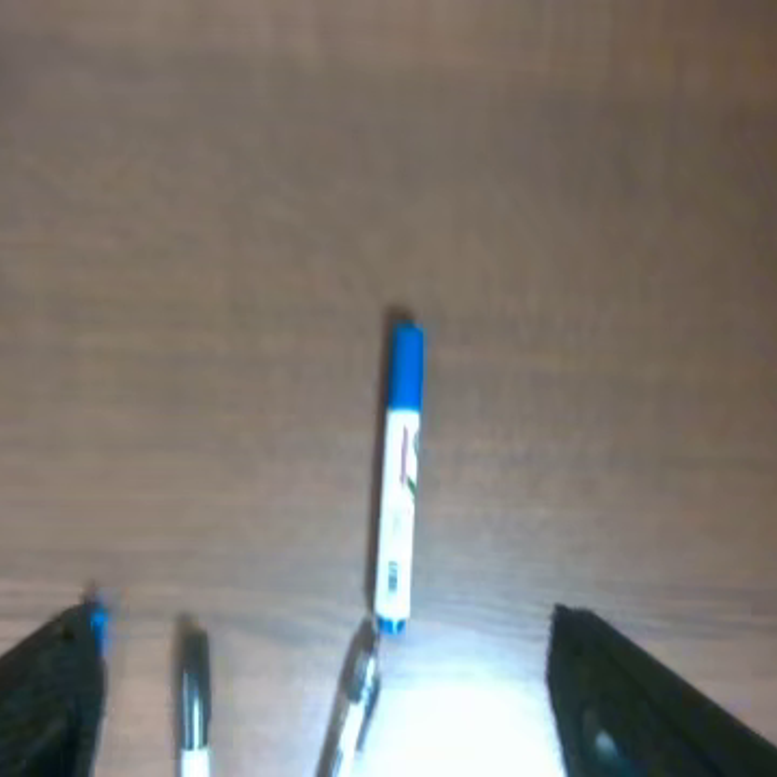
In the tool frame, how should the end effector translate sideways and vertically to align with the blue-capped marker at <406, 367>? Right: 3.3 centimetres, then down: 5.5 centimetres.
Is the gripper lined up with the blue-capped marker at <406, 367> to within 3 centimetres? No.
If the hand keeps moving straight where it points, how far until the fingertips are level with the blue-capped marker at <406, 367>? 22.4 centimetres.
